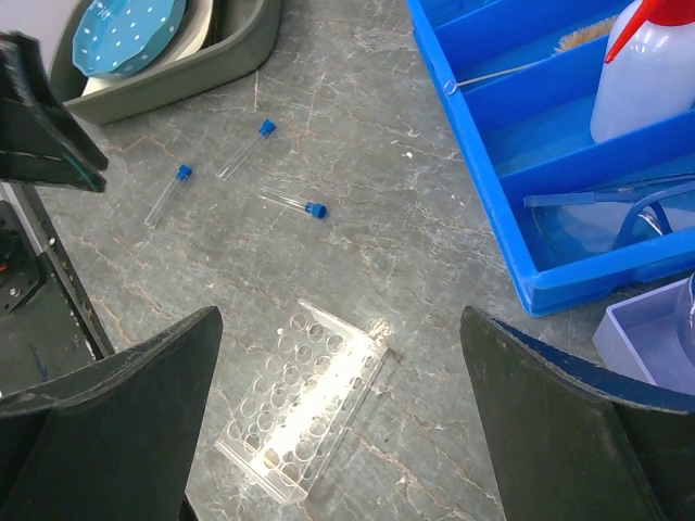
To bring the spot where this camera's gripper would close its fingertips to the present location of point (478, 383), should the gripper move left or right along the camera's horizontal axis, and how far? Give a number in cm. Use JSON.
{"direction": "right", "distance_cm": 4.3}

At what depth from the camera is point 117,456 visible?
0.269ft

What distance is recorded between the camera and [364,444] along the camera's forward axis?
0.320 metres

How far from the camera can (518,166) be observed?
1.167 ft

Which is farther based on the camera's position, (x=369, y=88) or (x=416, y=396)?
(x=369, y=88)

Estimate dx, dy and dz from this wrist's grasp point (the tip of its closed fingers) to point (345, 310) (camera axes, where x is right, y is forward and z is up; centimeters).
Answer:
(0.2, 21.7, -2.2)

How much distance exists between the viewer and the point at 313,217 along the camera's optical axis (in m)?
0.415

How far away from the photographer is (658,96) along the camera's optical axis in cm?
26.0

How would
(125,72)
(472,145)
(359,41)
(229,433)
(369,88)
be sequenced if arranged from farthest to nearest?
(125,72) → (359,41) → (369,88) → (229,433) → (472,145)

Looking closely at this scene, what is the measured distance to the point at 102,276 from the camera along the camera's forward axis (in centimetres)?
49.0

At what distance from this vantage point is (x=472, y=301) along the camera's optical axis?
331 mm

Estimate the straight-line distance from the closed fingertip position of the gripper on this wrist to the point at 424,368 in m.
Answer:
0.197

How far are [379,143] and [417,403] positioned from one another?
24.6 centimetres

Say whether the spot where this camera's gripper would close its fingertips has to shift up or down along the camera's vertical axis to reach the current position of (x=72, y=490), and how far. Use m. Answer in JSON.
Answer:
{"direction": "down", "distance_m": 0.017}

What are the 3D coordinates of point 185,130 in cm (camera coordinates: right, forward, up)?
(-20.3, 53.6, 16.6)

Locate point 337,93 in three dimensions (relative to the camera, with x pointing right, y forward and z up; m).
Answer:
(-0.009, 0.466, 0.184)

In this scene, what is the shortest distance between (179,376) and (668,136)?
0.336 metres

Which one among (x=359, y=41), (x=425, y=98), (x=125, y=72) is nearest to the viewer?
(x=425, y=98)

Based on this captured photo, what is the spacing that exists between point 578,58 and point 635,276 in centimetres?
17.4

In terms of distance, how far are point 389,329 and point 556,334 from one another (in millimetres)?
124

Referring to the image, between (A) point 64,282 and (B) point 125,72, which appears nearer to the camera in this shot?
(A) point 64,282

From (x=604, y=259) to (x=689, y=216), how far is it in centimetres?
12.1

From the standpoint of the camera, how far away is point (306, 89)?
0.485m

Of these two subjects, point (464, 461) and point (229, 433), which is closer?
point (464, 461)

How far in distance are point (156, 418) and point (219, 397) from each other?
0.981 ft

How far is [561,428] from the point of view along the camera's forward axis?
8.2cm

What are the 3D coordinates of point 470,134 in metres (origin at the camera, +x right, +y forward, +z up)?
(0.085, 0.288, 0.087)
